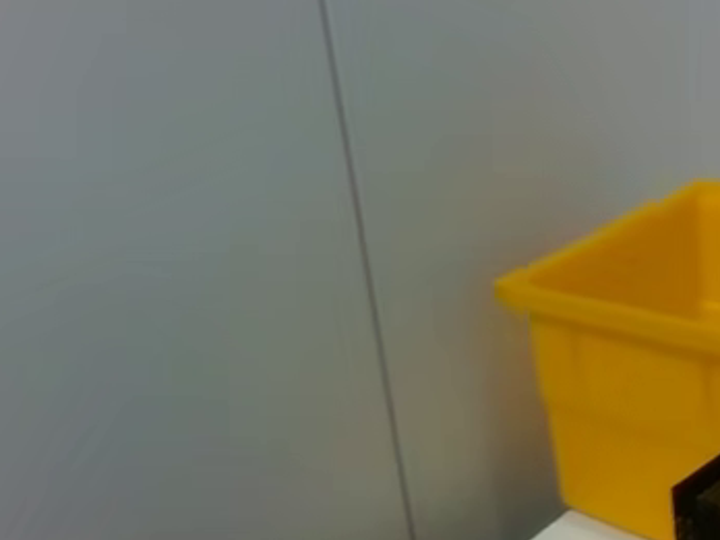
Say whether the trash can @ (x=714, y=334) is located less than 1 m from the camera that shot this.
yes
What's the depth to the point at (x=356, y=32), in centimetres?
50.1 cm
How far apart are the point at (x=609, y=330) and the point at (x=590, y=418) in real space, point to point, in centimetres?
5.2 cm
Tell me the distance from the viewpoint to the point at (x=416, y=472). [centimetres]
56.7 cm
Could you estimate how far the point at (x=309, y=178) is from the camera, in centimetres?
49.4 cm
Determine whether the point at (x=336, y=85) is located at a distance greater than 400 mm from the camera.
yes
